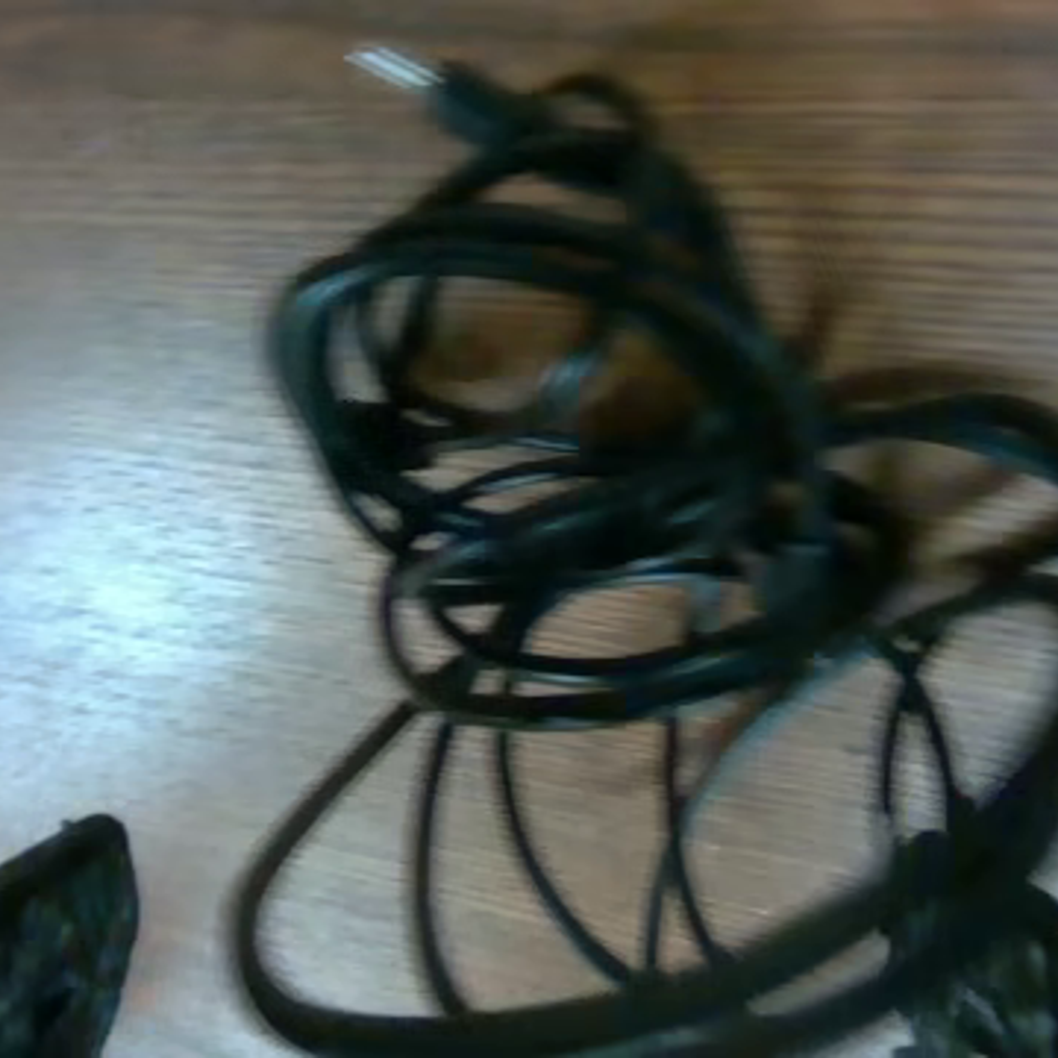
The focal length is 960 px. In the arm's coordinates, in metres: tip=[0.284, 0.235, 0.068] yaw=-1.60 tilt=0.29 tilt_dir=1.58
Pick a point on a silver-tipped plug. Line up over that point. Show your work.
Silver-tipped plug: at (377, 60)
Spot straight below the gripper: (635, 599)
Error right in the image ~ -0.045 m
Error up in the image ~ 0.075 m
Image right, in the arm's axes = (cos(yaw), sin(yaw)) = (cos(-1.60), sin(-1.60)) = (-0.029, -1.000)
Image up, in the arm's axes = (-sin(yaw), cos(yaw)) = (1.000, -0.029)
Move = error right * image right + error up * image up = -0.045 * (-0.029, -1.000) + 0.075 * (1.000, -0.029) = (0.076, 0.043) m
Target = tip + move = (0.284, 0.235) + (0.076, 0.043) = (0.360, 0.278) m
Distance to move = sqrt(0.076**2 + 0.043**2) = 0.087 m
Lined up to begin with (within 0.02 m)? 0.087 >= 0.02, so no
